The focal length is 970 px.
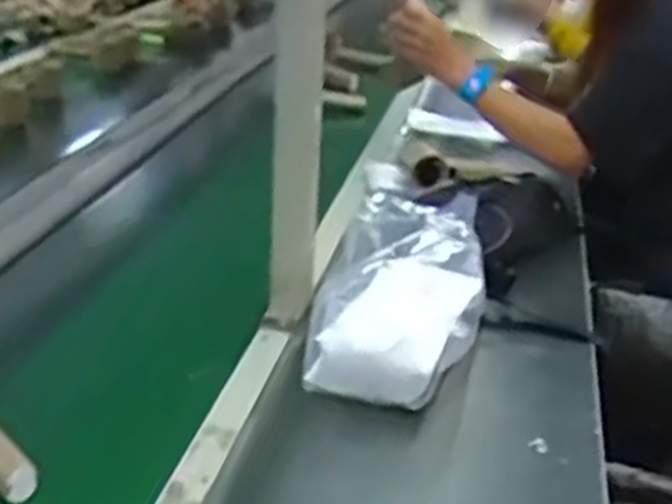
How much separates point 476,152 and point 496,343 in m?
0.68

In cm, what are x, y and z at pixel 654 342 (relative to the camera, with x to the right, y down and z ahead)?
(48.9, 13.9, 146.6)

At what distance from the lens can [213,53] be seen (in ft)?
6.77

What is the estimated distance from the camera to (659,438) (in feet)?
4.45

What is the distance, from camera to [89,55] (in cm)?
172.9

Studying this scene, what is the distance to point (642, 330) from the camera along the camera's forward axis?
145.7cm

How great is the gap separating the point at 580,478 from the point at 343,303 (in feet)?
0.82

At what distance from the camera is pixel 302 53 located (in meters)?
0.88

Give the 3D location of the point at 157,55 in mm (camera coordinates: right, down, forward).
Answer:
(-363, -401, 2030)

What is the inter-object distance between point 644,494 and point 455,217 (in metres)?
0.36

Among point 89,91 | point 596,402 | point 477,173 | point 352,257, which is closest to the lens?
point 596,402

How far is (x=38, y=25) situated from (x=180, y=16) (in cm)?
29.0

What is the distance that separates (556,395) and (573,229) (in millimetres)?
385

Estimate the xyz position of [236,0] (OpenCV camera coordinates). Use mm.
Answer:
(-246, -625, 2466)

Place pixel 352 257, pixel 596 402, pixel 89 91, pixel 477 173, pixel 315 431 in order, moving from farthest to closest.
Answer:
1. pixel 89 91
2. pixel 477 173
3. pixel 352 257
4. pixel 596 402
5. pixel 315 431

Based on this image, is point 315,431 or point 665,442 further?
point 665,442

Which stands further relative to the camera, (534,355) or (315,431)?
(534,355)

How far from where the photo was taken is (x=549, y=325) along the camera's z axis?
1.06 meters

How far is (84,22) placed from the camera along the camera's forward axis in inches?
75.79

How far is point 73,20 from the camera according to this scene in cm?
192.2

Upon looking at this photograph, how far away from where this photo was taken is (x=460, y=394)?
89.9 cm

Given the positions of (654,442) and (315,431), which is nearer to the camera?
(315,431)

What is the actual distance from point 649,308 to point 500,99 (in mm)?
395
